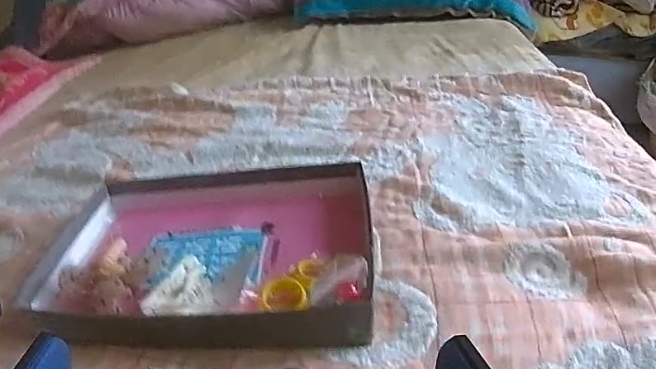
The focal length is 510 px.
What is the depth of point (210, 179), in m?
0.570
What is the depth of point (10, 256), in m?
0.546
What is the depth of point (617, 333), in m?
0.309
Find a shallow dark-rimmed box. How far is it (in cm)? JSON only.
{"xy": [319, 210], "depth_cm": 52.7}
